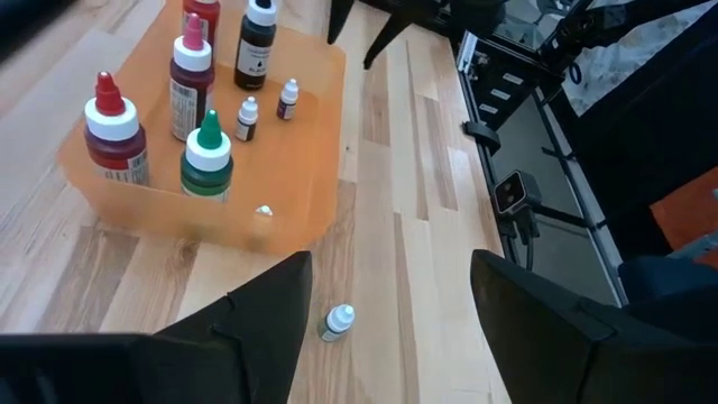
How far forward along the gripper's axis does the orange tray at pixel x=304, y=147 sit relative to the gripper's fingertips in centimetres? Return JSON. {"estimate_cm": 30.7}
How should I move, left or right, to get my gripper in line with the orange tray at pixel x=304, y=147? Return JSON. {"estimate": "left"}
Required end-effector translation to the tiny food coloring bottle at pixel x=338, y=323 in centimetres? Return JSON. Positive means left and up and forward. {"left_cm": 2.8, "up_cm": -11.9, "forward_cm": 12.8}
